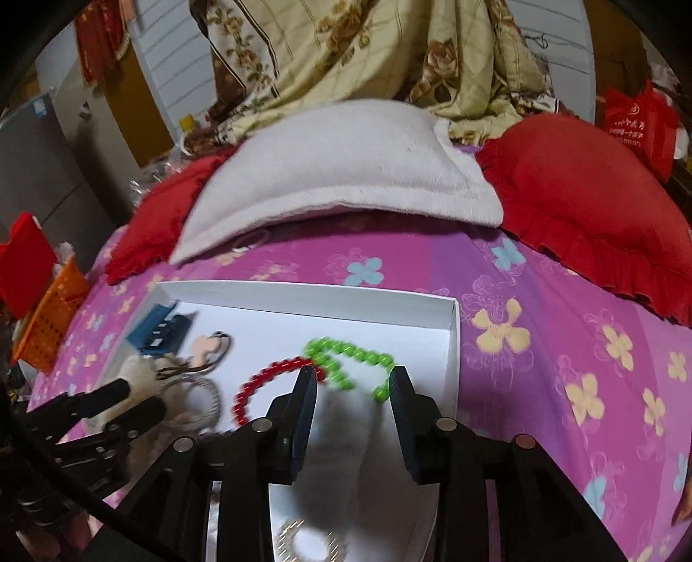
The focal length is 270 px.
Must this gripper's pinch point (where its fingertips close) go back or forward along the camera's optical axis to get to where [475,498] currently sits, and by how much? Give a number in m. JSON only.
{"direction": "back", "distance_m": 0.083}

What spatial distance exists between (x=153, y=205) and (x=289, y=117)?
299 millimetres

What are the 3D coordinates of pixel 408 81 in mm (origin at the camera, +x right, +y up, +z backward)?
(163, 616, -518)

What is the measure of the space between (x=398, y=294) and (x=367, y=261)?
84mm

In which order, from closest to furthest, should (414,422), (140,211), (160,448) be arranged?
(414,422), (160,448), (140,211)

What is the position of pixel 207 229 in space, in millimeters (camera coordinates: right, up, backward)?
(-183, 101, -302)

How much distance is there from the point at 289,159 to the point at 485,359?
26.5 cm

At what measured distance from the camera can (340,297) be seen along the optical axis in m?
0.194

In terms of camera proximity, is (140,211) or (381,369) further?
(140,211)

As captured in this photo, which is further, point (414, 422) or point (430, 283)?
point (430, 283)

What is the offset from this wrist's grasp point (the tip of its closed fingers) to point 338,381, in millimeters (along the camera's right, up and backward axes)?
(-7, -12, -40)

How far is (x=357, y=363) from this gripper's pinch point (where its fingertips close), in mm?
55

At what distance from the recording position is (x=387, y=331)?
7.64 inches

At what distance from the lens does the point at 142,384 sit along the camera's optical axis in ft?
0.579

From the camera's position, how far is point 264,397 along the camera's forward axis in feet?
0.596

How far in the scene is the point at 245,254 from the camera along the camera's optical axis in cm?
31.1

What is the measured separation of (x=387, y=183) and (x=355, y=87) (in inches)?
18.38

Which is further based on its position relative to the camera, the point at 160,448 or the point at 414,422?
the point at 160,448

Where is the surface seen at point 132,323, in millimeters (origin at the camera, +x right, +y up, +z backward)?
(-259, -19, -242)

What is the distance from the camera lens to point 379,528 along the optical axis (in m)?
0.111

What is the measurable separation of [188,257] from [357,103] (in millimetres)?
325

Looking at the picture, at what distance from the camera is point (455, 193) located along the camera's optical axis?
0.213 metres

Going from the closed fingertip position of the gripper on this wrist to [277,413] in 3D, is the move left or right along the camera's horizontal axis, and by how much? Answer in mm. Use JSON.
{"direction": "left", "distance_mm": 28}

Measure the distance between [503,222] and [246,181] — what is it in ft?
0.929

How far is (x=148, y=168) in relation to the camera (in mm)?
630

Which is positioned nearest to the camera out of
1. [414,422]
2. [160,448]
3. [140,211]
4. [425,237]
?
[414,422]

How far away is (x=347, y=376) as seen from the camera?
17.9 cm
